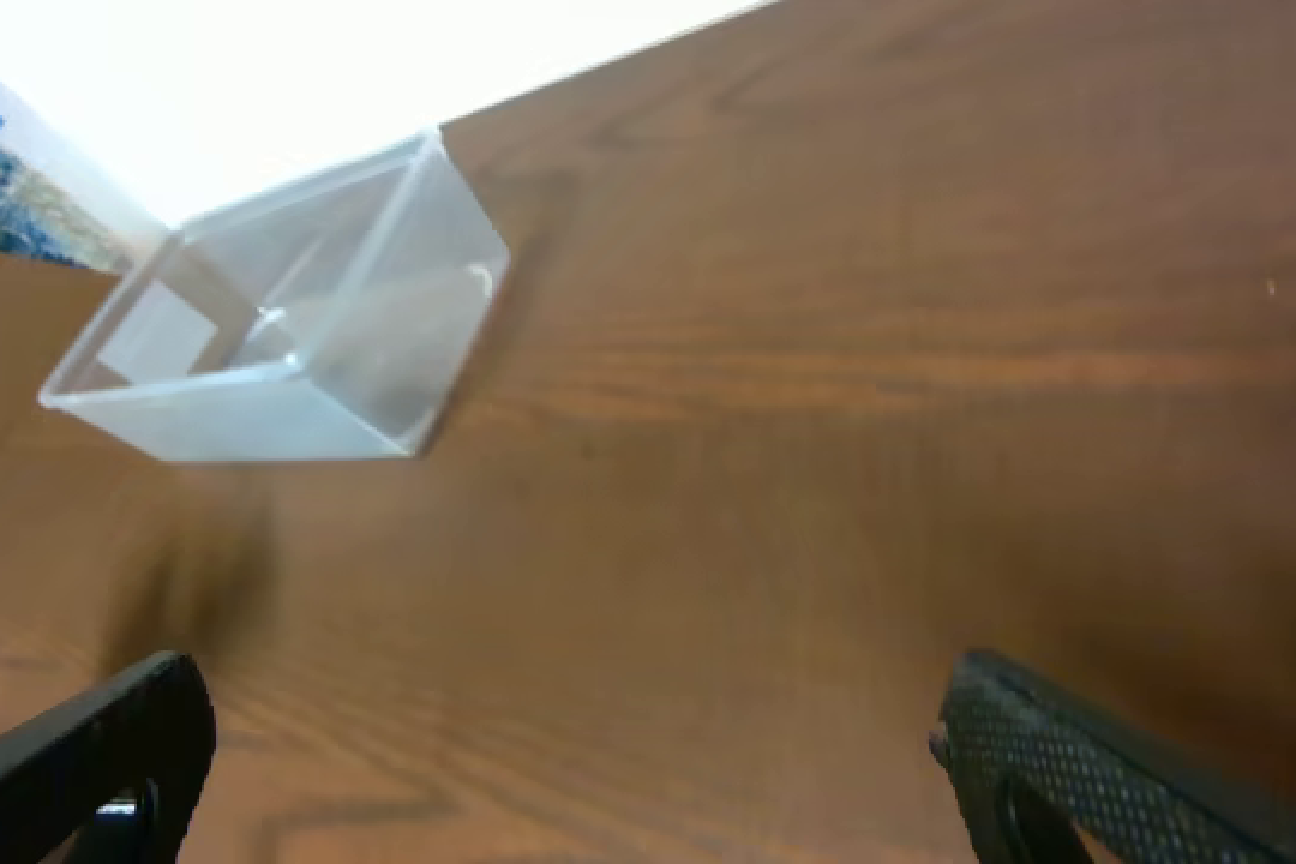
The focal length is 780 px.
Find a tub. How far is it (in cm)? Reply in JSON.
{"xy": [258, 409], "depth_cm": 42.6}
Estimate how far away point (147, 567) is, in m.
0.52
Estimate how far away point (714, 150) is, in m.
0.46
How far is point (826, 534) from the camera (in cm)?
28.2
